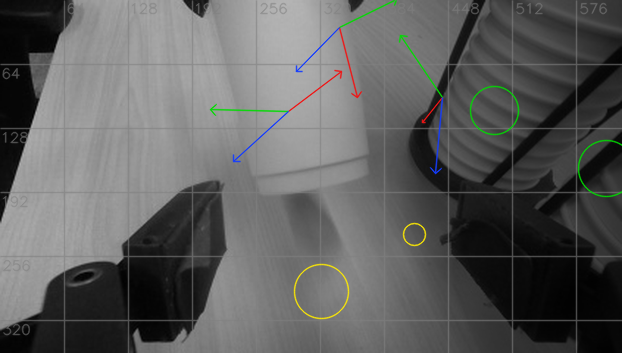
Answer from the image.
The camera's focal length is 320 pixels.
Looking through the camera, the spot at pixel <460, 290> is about 0.185 meters away.
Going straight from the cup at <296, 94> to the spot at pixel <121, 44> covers 0.277 meters.
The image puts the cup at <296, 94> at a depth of 0.135 meters.
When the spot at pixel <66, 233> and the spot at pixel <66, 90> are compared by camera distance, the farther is the spot at pixel <66, 90>.
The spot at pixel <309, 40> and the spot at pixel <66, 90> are 0.246 meters apart.
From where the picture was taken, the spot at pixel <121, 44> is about 0.318 meters away.
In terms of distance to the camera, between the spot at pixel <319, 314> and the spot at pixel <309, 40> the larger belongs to the spot at pixel <319, 314>.
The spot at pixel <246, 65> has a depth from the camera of 0.136 meters.
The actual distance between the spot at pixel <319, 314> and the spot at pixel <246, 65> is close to 0.129 meters.
